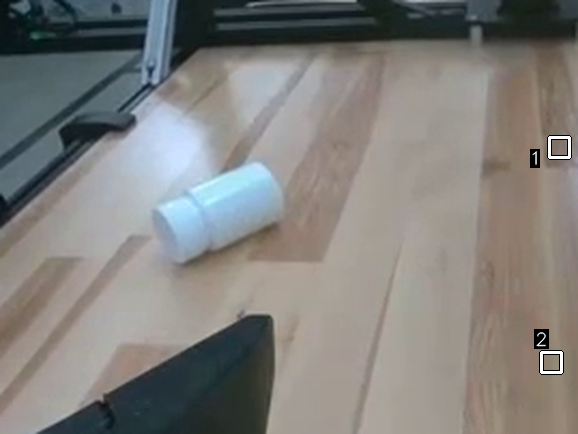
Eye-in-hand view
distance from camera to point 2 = 30.7 cm.
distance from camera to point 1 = 48.1 cm.
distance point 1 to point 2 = 22.3 cm.
